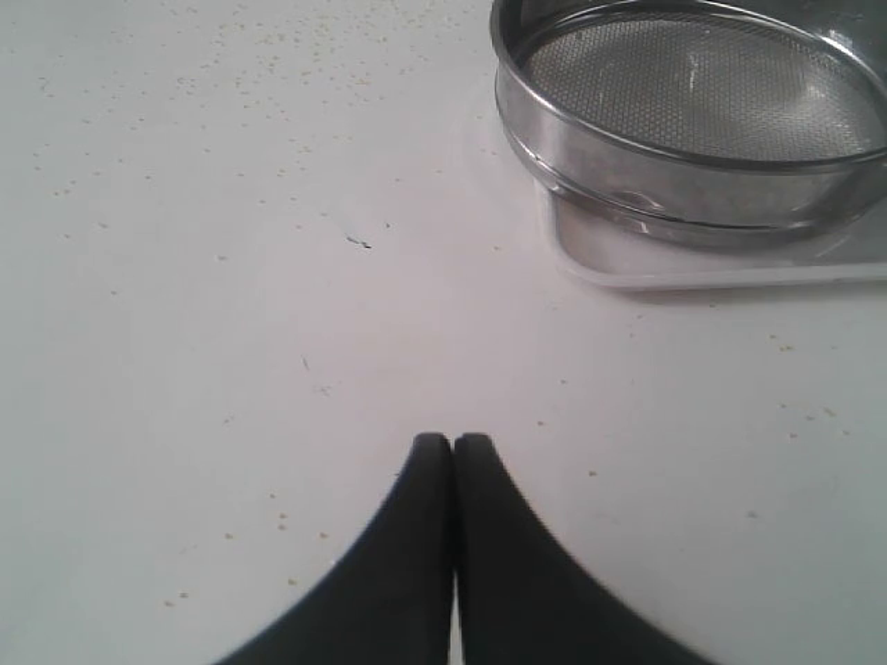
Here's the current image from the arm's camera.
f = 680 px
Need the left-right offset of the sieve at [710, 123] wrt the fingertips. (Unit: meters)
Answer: 0.13 right
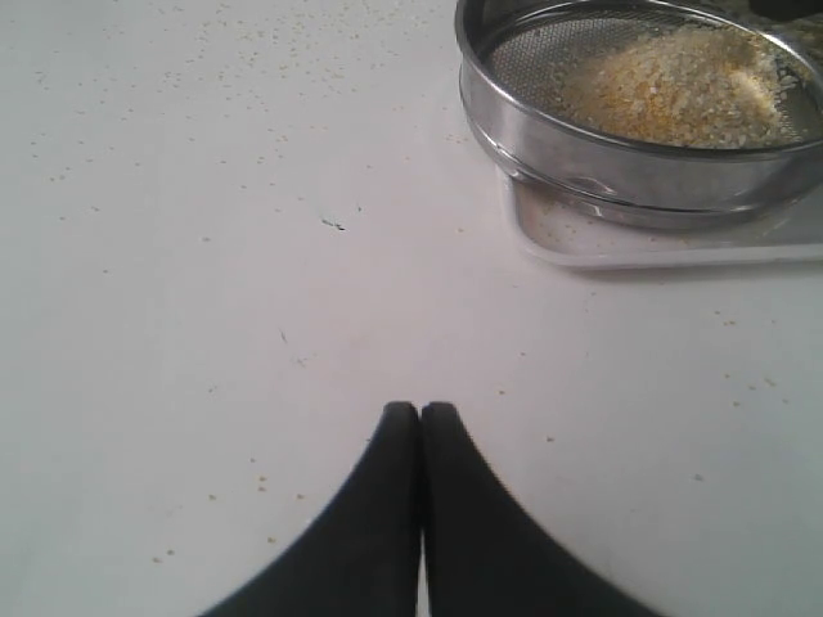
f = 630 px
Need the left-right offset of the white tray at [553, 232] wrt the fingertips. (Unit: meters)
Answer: 0.07 right
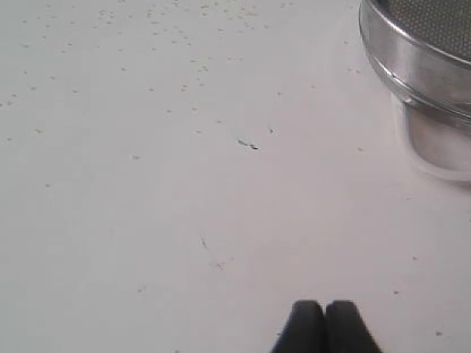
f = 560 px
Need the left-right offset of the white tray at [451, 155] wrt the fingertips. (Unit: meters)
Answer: 0.07 right
